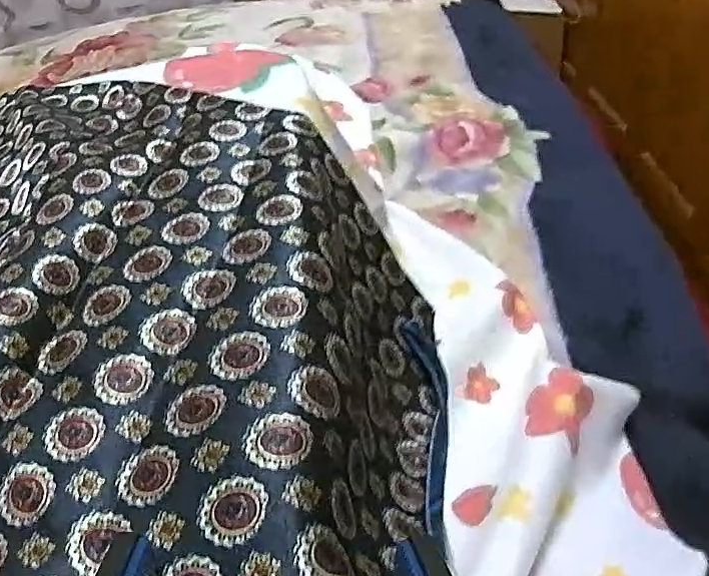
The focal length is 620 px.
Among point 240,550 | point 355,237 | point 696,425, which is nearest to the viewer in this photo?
point 240,550

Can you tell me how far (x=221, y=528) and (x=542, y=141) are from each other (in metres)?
0.710

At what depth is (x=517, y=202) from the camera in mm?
633

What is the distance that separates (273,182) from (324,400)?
0.312ft

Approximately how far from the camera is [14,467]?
0.434ft

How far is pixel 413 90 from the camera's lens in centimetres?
84.1

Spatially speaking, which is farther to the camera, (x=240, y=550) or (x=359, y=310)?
(x=359, y=310)

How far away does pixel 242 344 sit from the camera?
160 mm

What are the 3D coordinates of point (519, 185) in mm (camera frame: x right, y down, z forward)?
(180, -114, 658)

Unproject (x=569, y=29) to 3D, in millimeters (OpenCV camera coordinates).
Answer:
(661, -802, 1704)

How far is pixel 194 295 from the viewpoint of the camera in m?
0.175

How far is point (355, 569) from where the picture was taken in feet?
0.398

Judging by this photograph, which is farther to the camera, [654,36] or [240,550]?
[654,36]

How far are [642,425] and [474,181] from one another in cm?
33.5

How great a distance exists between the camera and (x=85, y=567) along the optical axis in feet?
0.380

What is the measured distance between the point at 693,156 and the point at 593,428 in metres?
1.044

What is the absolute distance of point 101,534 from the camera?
0.397 ft

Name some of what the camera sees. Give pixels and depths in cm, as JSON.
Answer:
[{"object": "floral bedsheet", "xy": [540, 403], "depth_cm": 37.7}]
